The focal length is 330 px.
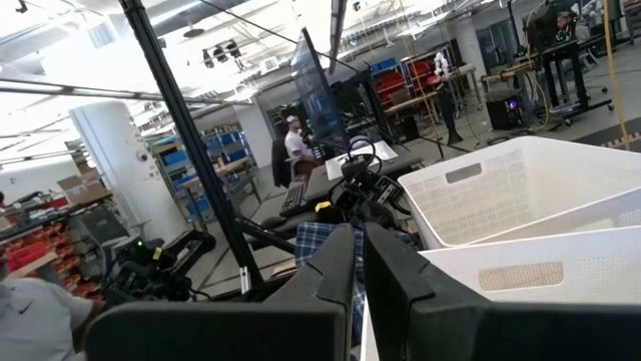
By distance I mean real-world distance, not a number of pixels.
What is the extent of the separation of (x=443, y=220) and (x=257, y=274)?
503 millimetres

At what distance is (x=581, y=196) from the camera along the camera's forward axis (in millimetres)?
549

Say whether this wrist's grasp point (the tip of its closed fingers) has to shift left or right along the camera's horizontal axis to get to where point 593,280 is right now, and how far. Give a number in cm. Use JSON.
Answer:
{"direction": "right", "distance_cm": 26.4}

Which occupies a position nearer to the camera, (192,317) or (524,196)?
(192,317)

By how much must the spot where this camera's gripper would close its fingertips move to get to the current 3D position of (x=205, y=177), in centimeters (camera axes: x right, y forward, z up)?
(-31.8, 73.3, 2.9)

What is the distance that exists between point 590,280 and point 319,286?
386mm

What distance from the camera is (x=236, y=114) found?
5.22 metres

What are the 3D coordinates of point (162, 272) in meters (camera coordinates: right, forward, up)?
(-0.446, 0.890, -0.250)

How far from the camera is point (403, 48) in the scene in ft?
16.83

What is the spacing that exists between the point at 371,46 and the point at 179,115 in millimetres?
4841

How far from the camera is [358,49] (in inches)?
200.81

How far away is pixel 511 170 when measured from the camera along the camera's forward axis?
728 millimetres

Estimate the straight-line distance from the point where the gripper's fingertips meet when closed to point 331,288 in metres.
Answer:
0.04

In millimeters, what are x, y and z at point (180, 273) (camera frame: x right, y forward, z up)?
(-408, 918, -260)

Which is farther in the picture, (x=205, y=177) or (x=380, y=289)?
(x=205, y=177)

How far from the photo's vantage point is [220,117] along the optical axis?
5.18 m

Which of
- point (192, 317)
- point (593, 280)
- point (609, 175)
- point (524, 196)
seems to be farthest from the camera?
point (524, 196)

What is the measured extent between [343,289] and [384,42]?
5.59 m

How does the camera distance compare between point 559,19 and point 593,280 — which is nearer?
point 593,280

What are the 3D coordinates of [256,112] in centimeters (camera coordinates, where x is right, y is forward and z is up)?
(-108.8, 526.5, 112.3)

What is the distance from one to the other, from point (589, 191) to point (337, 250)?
622 millimetres

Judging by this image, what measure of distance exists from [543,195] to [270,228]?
0.96m

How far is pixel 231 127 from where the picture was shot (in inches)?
204.97

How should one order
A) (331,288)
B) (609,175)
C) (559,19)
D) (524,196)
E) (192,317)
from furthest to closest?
(559,19) → (524,196) → (609,175) → (331,288) → (192,317)

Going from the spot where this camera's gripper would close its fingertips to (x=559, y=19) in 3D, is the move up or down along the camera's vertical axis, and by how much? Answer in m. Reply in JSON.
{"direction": "up", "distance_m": 1.962}

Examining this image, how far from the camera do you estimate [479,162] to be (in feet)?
2.41

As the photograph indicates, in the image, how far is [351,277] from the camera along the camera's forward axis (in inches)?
2.86
